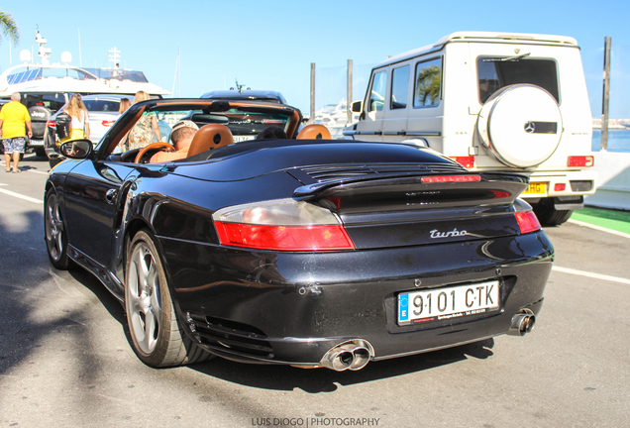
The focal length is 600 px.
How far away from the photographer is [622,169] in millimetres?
9344

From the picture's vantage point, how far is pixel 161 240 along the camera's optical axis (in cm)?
287

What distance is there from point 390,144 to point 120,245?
5.52 ft

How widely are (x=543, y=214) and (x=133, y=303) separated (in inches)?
242

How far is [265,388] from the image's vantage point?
280 centimetres

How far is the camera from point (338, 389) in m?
2.80

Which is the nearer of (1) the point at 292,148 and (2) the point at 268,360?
(2) the point at 268,360

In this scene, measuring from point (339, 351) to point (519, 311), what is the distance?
0.96 meters

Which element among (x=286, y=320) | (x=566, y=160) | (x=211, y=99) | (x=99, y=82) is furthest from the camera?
(x=99, y=82)

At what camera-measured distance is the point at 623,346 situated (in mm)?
3449

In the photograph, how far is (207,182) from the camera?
283 centimetres

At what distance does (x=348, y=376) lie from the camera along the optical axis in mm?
2936

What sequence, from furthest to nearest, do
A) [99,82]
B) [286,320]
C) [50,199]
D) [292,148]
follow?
[99,82], [50,199], [292,148], [286,320]

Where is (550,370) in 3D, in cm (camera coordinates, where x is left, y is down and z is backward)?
(-119, 79, -306)

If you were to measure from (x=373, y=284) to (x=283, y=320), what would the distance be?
1.26 feet

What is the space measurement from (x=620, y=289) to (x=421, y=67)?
13.5 feet

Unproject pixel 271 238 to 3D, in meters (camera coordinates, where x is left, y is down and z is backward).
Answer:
(0.17, 0.10, -2.41)

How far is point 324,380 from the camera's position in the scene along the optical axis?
290cm

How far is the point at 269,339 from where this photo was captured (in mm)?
2414

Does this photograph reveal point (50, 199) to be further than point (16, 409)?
Yes

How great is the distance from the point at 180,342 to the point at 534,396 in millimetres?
1659

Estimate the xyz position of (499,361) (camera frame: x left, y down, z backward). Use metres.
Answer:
(-0.97, 0.77, -3.17)

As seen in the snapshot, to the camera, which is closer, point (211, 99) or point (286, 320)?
point (286, 320)
